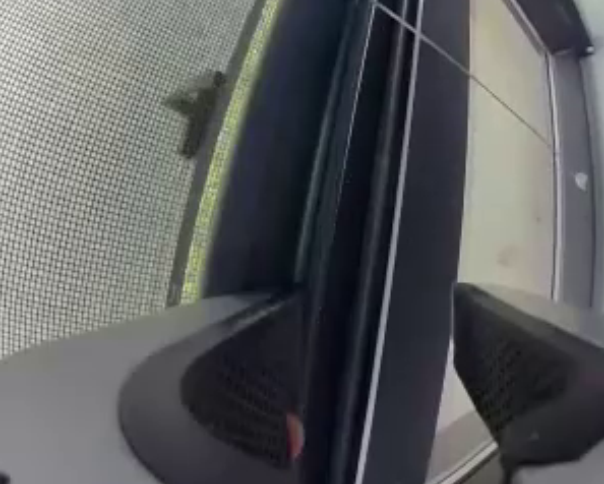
Of the rail at [395, 94] and the surface at [592, 212], the one in front from the camera's view is the rail at [395, 94].
From where the picture was taken, the surface at [151, 295] is about 40.4 cm away.
The surface at [293, 151] has a depth from the camera of 10.5 cm.
Of the pair the surface at [312, 84] and the surface at [572, 265], the one farther out is the surface at [572, 265].
From the lens, the surface at [295, 104] is about 10.2 cm away.
Measured from the camera, the surface at [220, 118] is 38.8 cm away.
